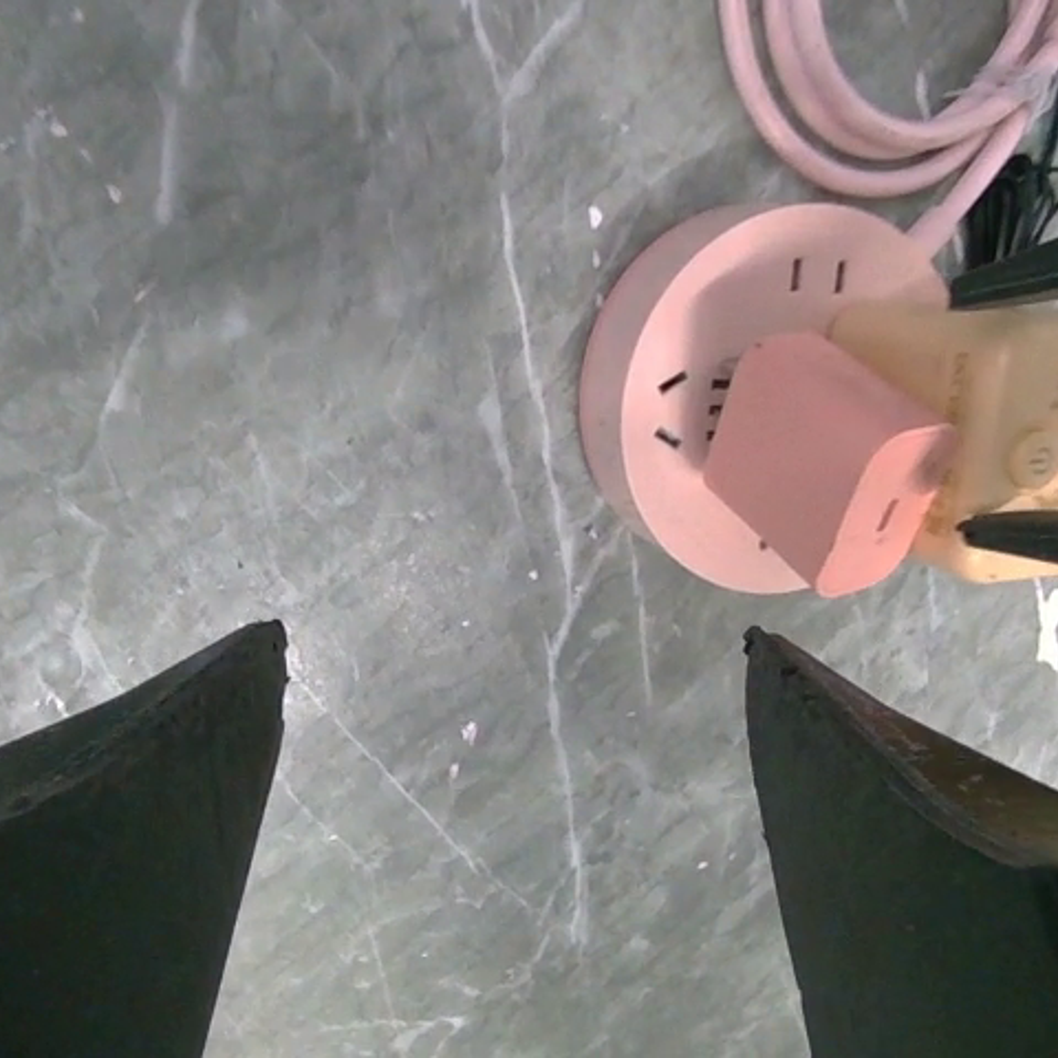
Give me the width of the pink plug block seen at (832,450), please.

4.9 centimetres

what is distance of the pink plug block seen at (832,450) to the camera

19.0 centimetres

